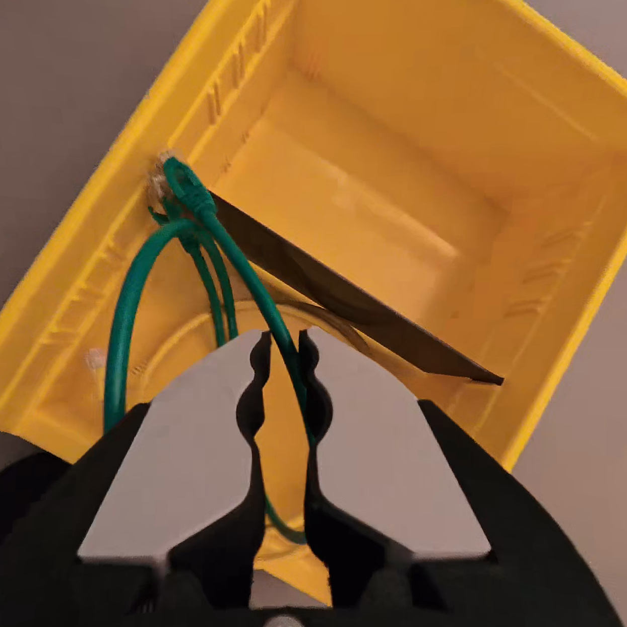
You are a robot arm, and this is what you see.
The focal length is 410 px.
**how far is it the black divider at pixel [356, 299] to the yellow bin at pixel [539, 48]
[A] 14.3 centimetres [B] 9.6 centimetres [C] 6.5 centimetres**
A

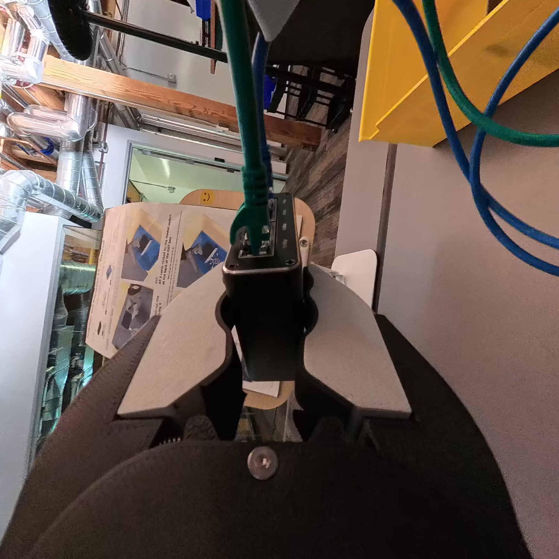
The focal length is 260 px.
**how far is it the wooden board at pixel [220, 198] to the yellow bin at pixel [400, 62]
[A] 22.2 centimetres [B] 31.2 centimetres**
B

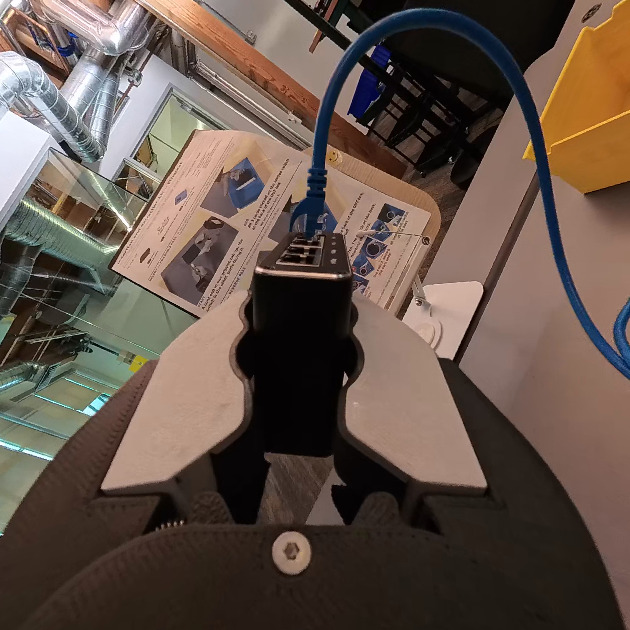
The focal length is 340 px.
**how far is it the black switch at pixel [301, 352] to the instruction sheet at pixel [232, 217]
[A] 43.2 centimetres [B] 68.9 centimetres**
A

